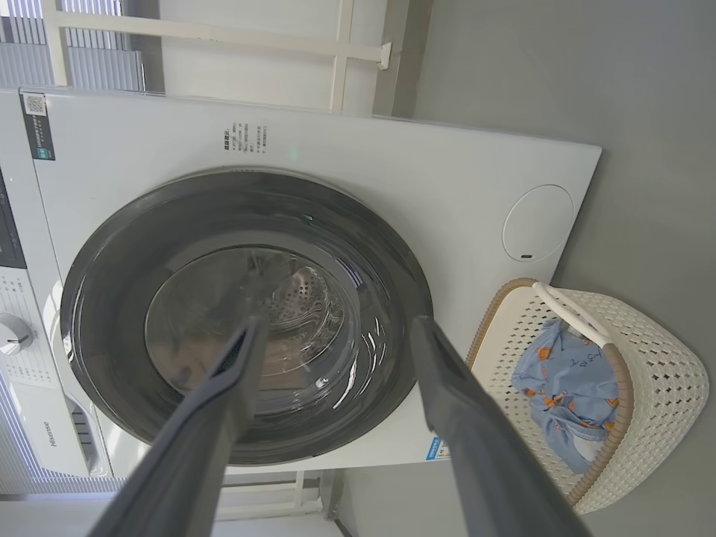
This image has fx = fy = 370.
### am i right that the point at (x=611, y=410) is further from camera than the point at (x=350, y=67)
Return a boolean.
False

### Distance of the point at (x=611, y=410) relative to the point at (x=158, y=286)?
~0.51 meters

### Let me know the depth of the point at (x=664, y=155).
~0.43 meters

### What's nearer the camera in this picture, the point at (x=158, y=166) or the point at (x=82, y=394)?
The point at (x=158, y=166)

### I need to know if the point at (x=158, y=286) is closer than 0.28 meters to the camera. Return a boolean.
False

### How far off is the point at (x=705, y=312) from whoever took this picture?
~0.39 meters

### Measure how far the point at (x=664, y=155) and the point at (x=82, y=394) are from each other.
~0.78 meters

